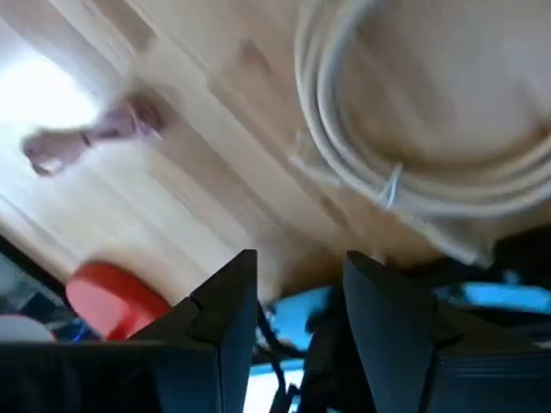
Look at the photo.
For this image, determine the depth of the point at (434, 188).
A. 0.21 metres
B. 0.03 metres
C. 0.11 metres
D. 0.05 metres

A

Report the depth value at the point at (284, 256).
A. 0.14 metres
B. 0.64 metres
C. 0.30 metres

C

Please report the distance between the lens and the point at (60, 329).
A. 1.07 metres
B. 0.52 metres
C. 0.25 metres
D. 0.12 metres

B

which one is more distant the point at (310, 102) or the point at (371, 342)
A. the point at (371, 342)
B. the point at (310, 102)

B

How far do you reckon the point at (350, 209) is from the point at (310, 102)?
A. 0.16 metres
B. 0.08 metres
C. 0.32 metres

B

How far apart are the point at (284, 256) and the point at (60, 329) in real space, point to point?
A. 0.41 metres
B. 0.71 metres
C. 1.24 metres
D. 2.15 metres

A

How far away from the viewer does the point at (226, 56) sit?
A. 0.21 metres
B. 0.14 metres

A

